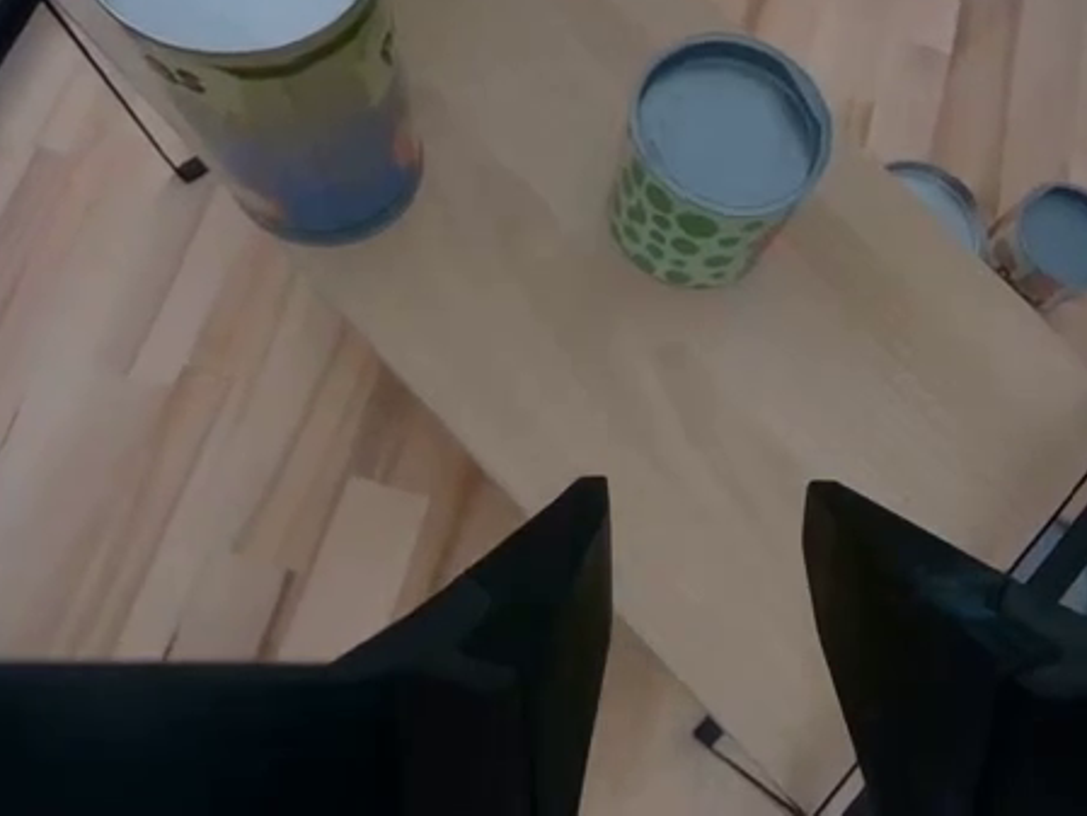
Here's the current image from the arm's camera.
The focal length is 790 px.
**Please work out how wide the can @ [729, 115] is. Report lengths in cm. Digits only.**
5.6

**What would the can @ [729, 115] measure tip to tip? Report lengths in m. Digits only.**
0.083

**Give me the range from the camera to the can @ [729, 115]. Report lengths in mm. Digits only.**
246

